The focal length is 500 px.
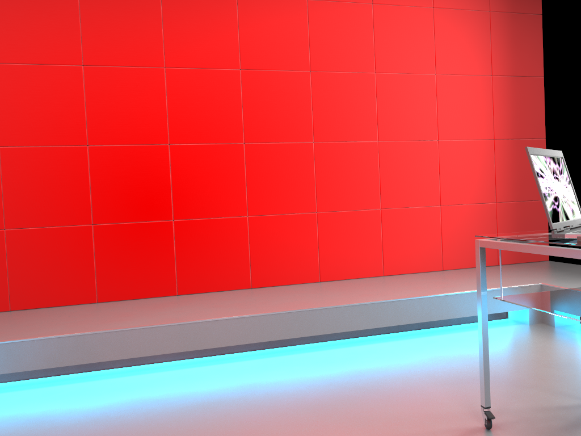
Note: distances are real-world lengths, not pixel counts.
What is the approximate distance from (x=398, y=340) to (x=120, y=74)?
7.82 ft

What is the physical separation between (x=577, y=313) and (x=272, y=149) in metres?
2.37

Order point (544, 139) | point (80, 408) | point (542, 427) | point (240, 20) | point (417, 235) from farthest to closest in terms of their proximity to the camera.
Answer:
point (544, 139) → point (417, 235) → point (240, 20) → point (80, 408) → point (542, 427)

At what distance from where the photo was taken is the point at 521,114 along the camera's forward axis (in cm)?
404

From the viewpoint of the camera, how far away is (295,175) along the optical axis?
3.54 metres

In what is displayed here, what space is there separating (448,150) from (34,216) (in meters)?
2.93

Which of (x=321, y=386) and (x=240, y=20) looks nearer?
(x=321, y=386)

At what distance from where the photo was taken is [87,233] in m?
3.18

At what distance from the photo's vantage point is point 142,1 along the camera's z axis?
3240 millimetres

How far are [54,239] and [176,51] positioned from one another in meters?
1.43

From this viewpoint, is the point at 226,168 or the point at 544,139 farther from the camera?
the point at 544,139

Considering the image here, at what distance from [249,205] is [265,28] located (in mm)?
1220

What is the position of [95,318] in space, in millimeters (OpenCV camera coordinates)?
(-1075, 551, 2766)

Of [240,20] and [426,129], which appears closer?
[240,20]

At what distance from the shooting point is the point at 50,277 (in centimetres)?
313

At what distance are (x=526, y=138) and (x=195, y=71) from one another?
2651mm

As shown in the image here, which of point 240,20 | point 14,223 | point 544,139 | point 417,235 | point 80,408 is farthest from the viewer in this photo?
point 544,139

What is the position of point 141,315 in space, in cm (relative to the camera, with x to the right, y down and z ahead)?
(-82, 54, 277)

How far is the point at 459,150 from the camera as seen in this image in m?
3.89

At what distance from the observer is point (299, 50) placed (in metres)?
3.53

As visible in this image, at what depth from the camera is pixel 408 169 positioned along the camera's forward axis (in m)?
3.78

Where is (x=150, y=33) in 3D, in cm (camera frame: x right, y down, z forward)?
(-91, -119, 326)

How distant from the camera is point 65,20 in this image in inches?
123
